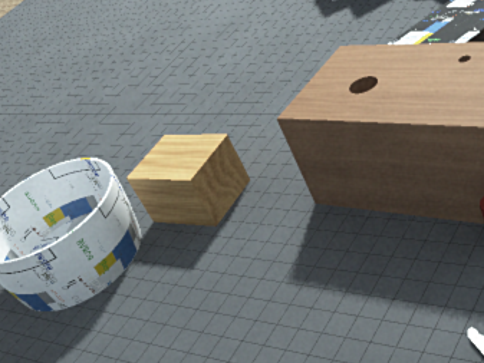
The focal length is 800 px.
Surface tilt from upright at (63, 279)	6 degrees
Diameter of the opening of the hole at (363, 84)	1.8 cm
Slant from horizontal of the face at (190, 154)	0 degrees
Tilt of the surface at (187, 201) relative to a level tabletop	90 degrees
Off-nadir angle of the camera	59 degrees
